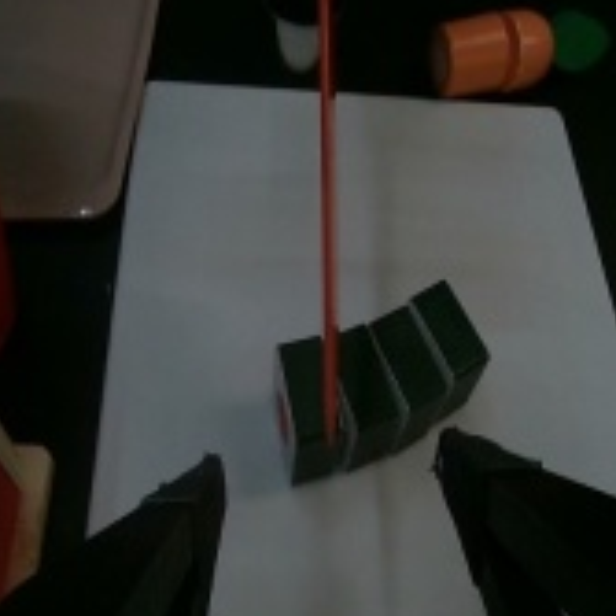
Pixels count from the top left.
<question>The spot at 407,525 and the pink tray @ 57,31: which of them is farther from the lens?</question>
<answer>The pink tray @ 57,31.</answer>
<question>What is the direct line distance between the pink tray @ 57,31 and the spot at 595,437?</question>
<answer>0.429 m.</answer>
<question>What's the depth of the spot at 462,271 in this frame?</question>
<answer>0.367 m.</answer>
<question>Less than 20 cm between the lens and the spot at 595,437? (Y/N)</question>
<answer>N.</answer>
